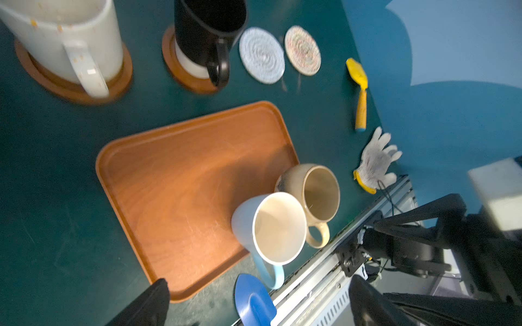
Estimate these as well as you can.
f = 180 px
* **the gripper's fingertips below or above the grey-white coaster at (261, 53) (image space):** below
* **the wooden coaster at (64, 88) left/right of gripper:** left
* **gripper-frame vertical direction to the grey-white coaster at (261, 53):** up
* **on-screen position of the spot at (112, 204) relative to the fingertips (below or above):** above
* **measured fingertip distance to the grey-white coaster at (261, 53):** 15.3 inches
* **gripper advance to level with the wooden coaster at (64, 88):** 7.0 inches
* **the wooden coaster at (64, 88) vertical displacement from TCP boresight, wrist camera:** up by 3.1 inches
